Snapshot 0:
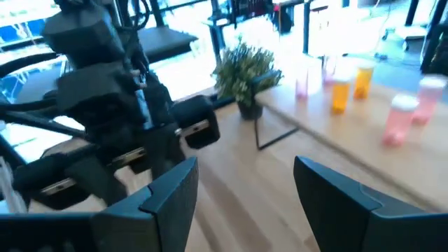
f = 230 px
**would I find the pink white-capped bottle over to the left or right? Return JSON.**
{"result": "right"}

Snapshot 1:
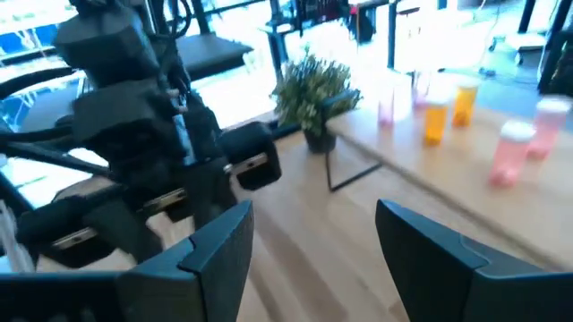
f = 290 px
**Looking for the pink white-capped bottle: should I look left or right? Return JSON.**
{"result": "right"}

